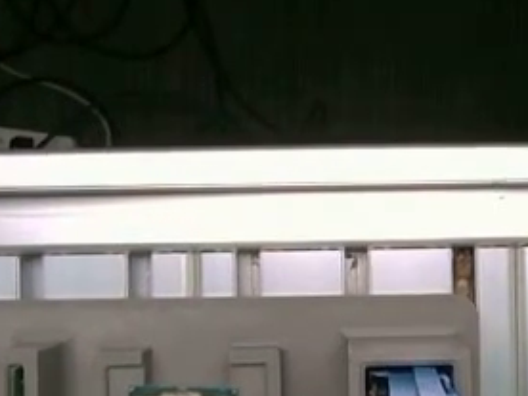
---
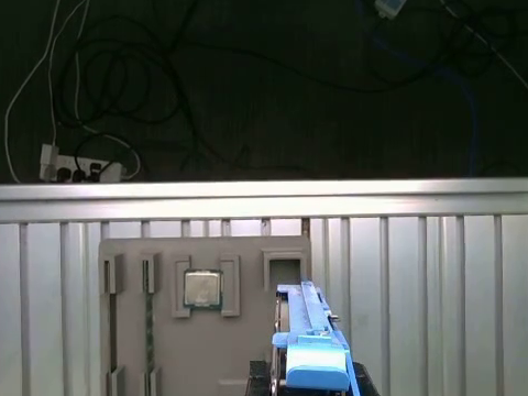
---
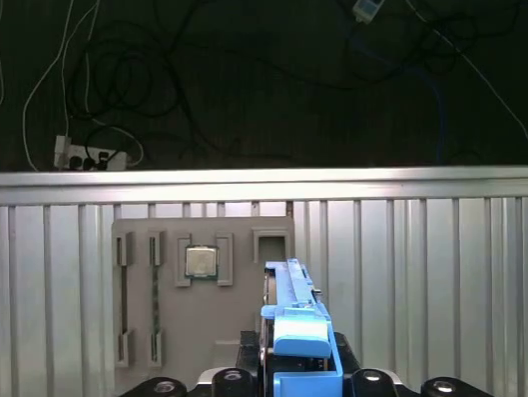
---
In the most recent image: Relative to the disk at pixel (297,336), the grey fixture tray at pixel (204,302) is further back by 32.2 centimeters.
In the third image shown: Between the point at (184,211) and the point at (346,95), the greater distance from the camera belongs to the point at (346,95).
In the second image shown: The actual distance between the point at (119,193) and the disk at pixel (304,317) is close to 31.4 centimeters.
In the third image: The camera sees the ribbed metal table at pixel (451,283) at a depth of 46.7 centimeters.
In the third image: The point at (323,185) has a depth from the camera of 46.4 centimeters.
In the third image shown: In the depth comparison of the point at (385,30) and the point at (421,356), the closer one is the point at (421,356).
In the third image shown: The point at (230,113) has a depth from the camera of 129.6 centimeters.
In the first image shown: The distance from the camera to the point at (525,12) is 109.6 centimeters.
